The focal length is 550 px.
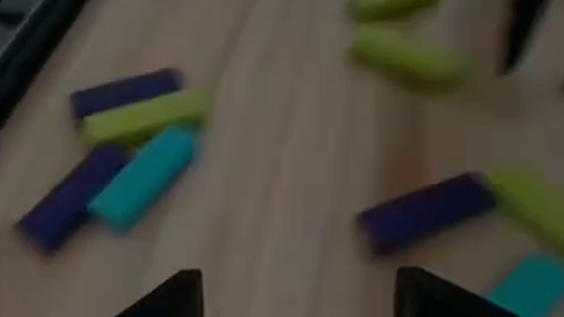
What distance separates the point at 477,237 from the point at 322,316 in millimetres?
101

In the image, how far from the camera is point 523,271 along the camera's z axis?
0.285m

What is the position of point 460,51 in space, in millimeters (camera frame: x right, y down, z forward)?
(130, -77, 418)

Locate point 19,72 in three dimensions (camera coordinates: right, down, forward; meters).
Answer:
(-0.182, -0.060, 0.377)

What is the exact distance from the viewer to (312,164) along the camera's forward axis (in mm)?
344

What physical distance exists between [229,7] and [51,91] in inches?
6.10

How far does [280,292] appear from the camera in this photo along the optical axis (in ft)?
0.940

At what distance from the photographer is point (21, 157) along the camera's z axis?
343 mm

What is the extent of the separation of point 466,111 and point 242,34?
172 millimetres

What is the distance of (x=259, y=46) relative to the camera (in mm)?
419

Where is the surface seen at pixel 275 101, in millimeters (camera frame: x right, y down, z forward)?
(-5, -38, 380)

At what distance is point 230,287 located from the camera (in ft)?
0.944

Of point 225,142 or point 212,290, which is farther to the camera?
point 225,142

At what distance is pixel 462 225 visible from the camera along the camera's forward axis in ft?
1.042

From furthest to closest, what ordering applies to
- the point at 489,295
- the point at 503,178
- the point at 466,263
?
the point at 503,178
the point at 466,263
the point at 489,295

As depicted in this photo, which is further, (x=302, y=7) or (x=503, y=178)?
(x=302, y=7)

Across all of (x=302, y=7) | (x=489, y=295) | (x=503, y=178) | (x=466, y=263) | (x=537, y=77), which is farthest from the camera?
(x=302, y=7)

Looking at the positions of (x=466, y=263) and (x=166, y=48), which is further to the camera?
(x=166, y=48)

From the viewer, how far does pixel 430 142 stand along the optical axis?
1.180 ft

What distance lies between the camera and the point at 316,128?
36.4 centimetres

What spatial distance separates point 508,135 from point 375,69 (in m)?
0.101

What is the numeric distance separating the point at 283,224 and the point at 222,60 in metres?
0.150

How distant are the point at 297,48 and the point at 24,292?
0.252m
